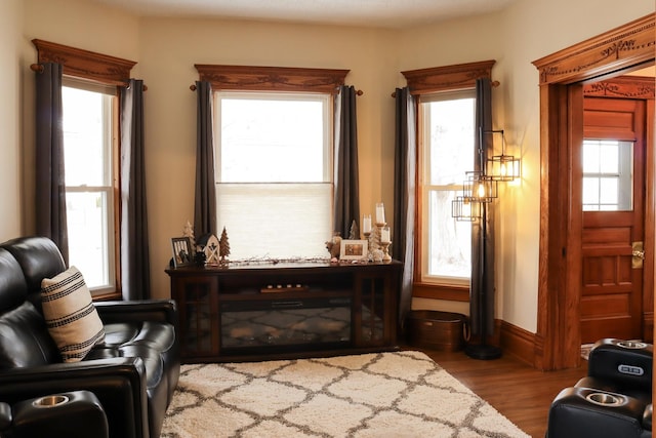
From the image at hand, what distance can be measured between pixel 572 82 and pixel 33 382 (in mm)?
3757

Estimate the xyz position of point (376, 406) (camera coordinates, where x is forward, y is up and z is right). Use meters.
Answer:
(3.37, -1.14, 0.30)

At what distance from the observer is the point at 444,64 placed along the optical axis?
15.9 ft

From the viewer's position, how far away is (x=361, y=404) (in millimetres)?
3402

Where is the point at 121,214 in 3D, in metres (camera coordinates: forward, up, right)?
(4.54, 0.03, -1.69)

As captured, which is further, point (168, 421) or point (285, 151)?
point (285, 151)

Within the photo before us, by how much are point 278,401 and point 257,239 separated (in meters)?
1.73

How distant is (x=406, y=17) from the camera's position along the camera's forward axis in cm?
476

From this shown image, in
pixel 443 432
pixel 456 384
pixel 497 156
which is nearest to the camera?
pixel 443 432

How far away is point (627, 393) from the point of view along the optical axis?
2.48 metres

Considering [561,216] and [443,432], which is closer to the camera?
[443,432]

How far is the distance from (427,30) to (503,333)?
107 inches

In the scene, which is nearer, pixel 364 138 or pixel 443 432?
pixel 443 432

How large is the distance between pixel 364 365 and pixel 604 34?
277 centimetres

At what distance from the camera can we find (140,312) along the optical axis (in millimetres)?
3541

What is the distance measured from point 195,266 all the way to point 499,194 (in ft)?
8.44

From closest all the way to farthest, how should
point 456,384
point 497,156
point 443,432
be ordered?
point 443,432, point 456,384, point 497,156

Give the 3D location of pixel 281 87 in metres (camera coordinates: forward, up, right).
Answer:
(4.84, 1.15, -0.41)

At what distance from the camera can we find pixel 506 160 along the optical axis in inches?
176

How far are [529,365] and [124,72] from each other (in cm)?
397

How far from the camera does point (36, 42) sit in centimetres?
396

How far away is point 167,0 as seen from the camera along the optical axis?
14.2ft

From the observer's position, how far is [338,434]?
297 centimetres
